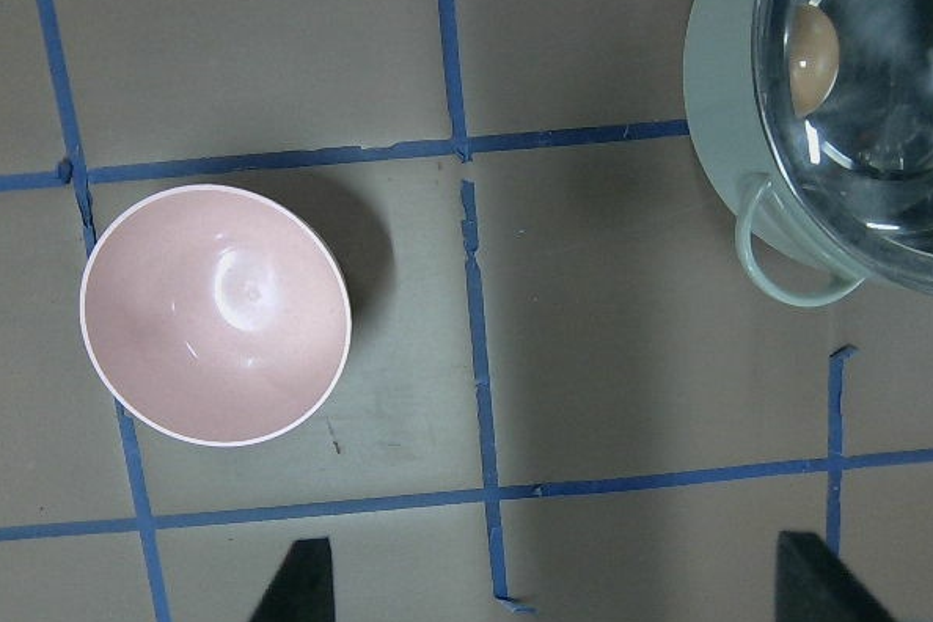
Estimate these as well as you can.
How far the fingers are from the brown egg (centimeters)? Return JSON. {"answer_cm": 33.4}
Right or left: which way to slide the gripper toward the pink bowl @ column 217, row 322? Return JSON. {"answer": "left"}
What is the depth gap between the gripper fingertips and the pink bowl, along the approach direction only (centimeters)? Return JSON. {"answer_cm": 30.6}
